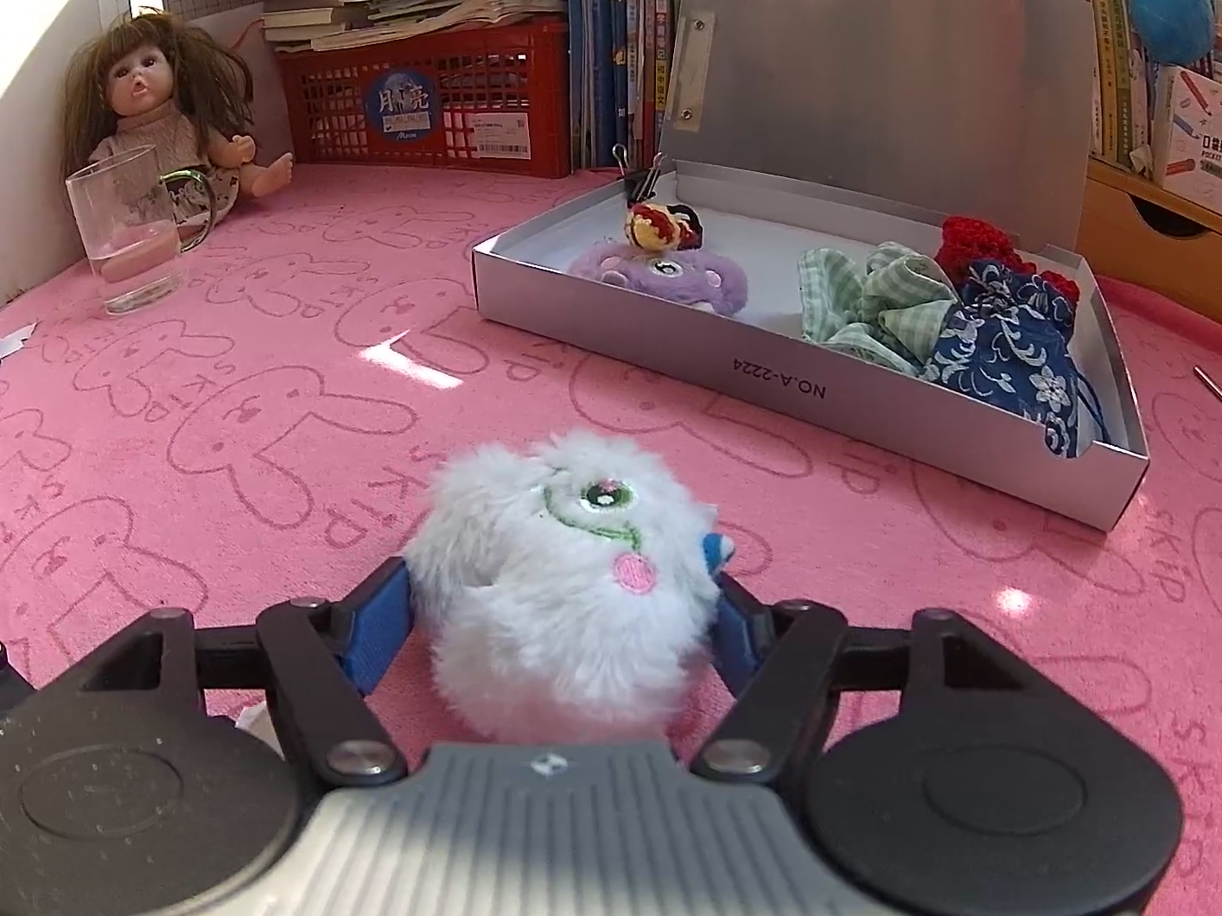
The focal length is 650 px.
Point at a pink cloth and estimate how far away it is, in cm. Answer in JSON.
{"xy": [229, 449], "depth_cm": 23.8}
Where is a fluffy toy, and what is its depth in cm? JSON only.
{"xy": [695, 278], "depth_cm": 26.1}
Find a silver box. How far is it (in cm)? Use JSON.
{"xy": [843, 91], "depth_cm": 37.6}
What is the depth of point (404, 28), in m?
0.43
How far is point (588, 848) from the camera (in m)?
0.05
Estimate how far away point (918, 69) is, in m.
0.34
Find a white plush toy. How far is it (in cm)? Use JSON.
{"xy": [560, 567], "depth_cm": 11.5}
